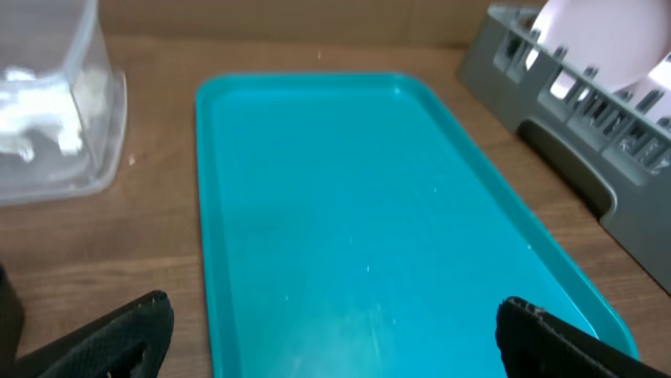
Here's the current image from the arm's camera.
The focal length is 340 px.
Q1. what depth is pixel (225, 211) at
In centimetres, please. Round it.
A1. 30

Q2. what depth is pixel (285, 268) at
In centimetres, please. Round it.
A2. 27

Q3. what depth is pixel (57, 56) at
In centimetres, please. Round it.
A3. 34

